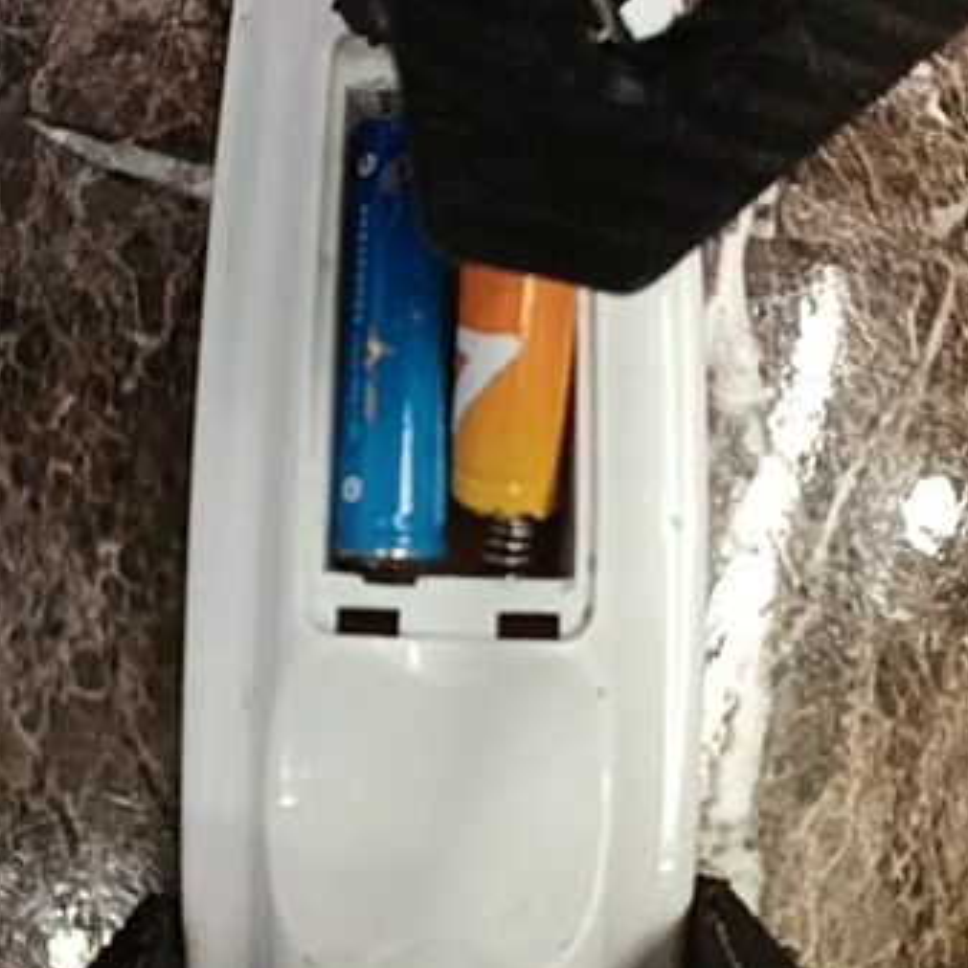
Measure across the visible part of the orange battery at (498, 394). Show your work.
Physical span ≈ 1.0 cm
Endpoints: (455, 393), (570, 398)
Apparent span = √((570 - 455)² + (398 - 393)²) = 115 px
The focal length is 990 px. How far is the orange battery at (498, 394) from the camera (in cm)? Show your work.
Distance = focal length · physical span / apparent span = 990 · 1.0 / 115 = 8.6 cm
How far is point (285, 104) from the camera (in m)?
0.093
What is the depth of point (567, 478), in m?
0.086
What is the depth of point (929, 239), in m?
0.112
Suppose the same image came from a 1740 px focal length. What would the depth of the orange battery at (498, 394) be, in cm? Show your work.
Distance = focal length · physical span / apparent span = 1740 · 1.0 / 115 = 15.1 cm
